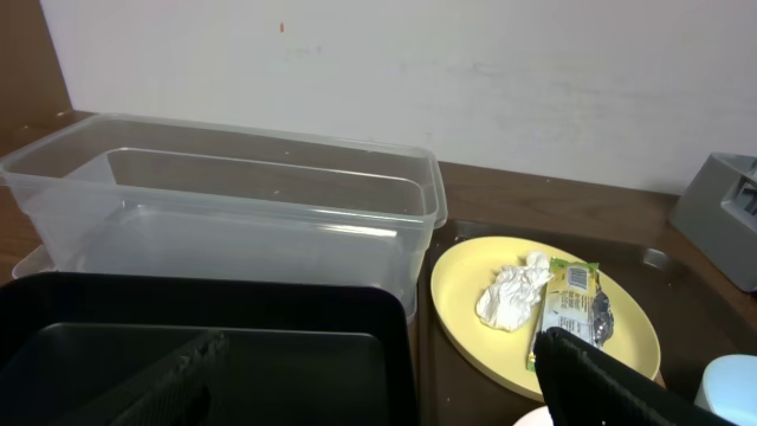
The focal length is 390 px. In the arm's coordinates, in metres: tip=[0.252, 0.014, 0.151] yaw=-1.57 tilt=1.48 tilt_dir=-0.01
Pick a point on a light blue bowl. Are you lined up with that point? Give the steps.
Light blue bowl: pixel (726, 397)
Going straight down, the gripper lands: below the picture
Offset right in the picture ≈ 0.231 m
Offset up in the picture ≈ 0.079 m
Picture right, in the arm's axes = (cos(yaw), sin(yaw)) = (cos(-1.57), sin(-1.57)) = (0.001, -1.000)
Picture up, in the arm's axes = (-sin(yaw), cos(yaw)) = (1.000, 0.001)
Move = offset right · picture right + offset up · picture up = 0.231 · (0.001, -1.000) + 0.079 · (1.000, 0.001) = (0.079, -0.231) m
Target = tip + move = (0.252, 0.014) + (0.079, -0.231) = (0.331, -0.217) m
Length of the move = √(0.079² + (-0.231)²) = 0.244 m
Lined up (within 0.02 m)? 0.244 ≥ 0.02, so no
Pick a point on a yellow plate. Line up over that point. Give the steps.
Yellow plate: pixel (495, 348)
Going straight down, the gripper lands: below the picture
Offset right in the picture ≈ 0.113 m
Offset up in the picture ≈ 0.140 m
Picture right, in the arm's axes = (cos(yaw), sin(yaw)) = (cos(-1.57), sin(-1.57)) = (0.001, -1.000)
Picture up, in the arm's axes = (-sin(yaw), cos(yaw)) = (1.000, 0.001)
Move = offset right · picture right + offset up · picture up = 0.113 · (0.001, -1.000) + 0.140 · (1.000, 0.001) = (0.140, -0.113) m
Target = tip + move = (0.252, 0.014) + (0.140, -0.113) = (0.392, -0.099) m
Length of the move = √(0.140² + (-0.113)²) = 0.180 m
Lined up before the move (within 0.02 m)? 0.180 ≥ 0.02, so no
